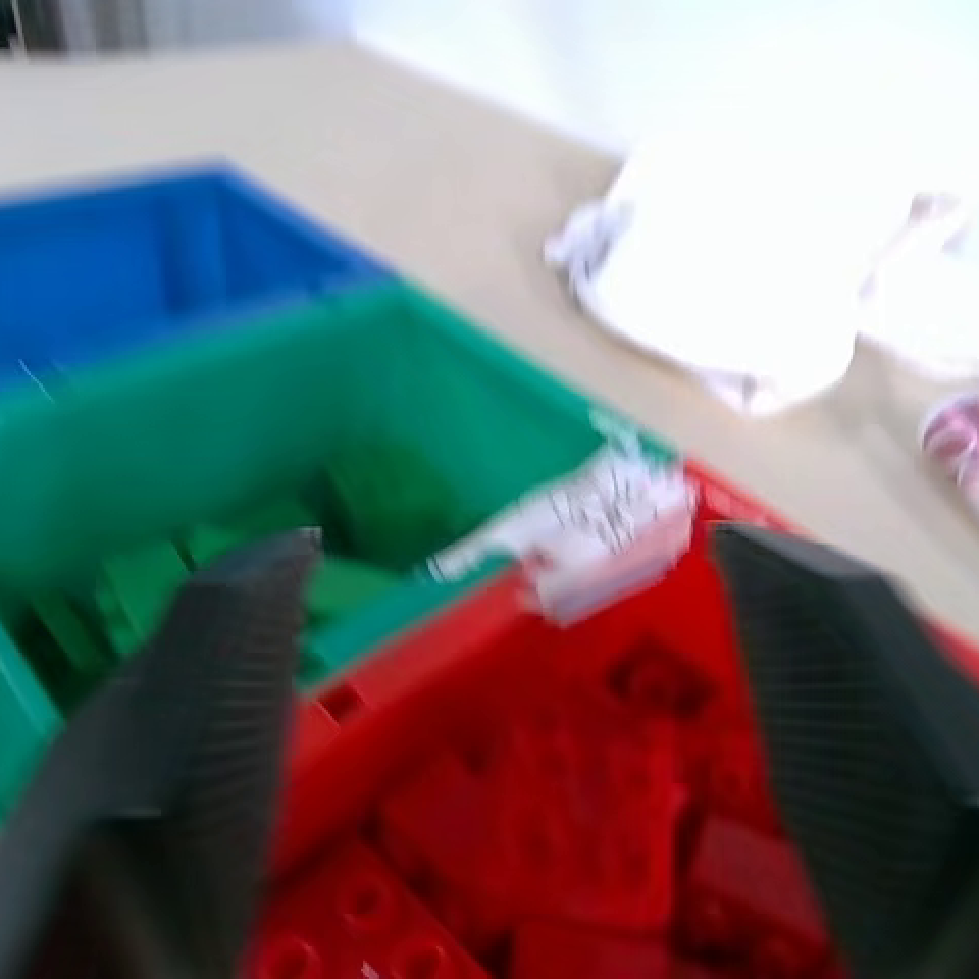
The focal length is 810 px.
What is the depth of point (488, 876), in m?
0.166
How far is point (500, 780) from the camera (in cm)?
18.2
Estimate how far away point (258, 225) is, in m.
0.329
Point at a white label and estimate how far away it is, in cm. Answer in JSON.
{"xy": [600, 521], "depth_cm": 19.6}
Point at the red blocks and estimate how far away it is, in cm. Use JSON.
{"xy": [590, 818], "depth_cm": 17.7}
